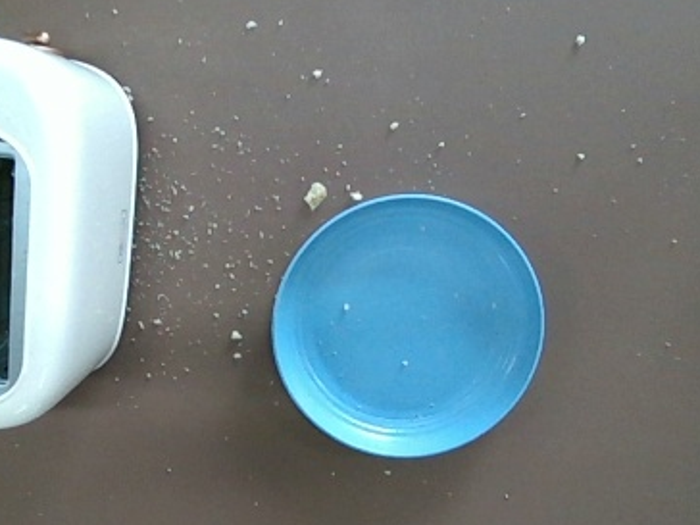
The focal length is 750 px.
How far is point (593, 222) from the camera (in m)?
0.55
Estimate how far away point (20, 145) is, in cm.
39.4
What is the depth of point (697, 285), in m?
0.55
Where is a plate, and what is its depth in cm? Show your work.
Position in the image: (410, 306)
Edge pixels: (272, 325), (543, 325)
Size in the image = 543 - 272 = 271 px
Actual size ≈ 19.7 cm
Distance = focal length * actual size / size in the image = 750 * 19.7 / 271 = 54.5 cm
